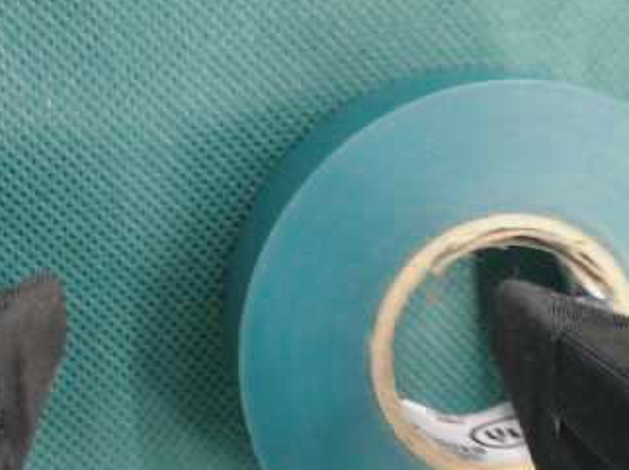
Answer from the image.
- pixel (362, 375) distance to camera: 16.2 cm
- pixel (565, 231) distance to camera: 16.3 cm
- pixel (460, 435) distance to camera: 17.4 cm
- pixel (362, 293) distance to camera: 15.9 cm
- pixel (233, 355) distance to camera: 16.4 cm
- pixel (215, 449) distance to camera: 17.9 cm
